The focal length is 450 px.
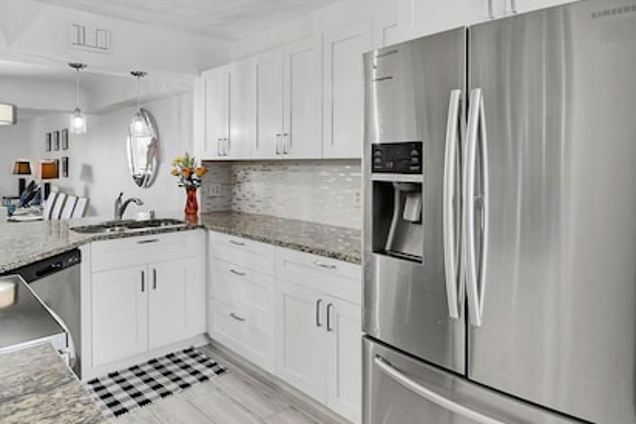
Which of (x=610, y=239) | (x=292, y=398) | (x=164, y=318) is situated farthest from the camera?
(x=164, y=318)

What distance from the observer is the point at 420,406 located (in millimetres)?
1652

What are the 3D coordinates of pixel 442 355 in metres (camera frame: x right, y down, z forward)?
(0.41, 0.47, 1.57)

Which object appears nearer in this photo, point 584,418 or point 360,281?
point 584,418

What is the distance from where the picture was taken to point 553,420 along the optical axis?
4.43 ft

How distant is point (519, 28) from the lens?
1.31 metres

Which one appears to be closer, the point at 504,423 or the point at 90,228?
the point at 504,423

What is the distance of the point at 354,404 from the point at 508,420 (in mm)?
1003

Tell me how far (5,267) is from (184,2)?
1.91m

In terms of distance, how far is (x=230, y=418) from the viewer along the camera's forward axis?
249cm

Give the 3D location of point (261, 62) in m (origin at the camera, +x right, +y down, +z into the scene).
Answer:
(-0.40, -1.06, 3.08)

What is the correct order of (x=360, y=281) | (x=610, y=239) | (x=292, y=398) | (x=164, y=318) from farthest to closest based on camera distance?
(x=164, y=318), (x=292, y=398), (x=360, y=281), (x=610, y=239)

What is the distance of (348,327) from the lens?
2291 mm

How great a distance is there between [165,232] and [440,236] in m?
2.18

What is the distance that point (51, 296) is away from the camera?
2374 mm

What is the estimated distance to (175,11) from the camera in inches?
117

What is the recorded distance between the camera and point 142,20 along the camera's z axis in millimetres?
3163

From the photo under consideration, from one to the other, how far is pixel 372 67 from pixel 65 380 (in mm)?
1409

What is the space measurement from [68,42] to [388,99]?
2.40m

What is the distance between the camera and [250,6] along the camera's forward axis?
2.89 metres

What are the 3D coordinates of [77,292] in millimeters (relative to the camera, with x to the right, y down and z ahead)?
(-1433, 469, 2682)

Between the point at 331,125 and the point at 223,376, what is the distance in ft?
5.66

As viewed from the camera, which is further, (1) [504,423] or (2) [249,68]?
(2) [249,68]
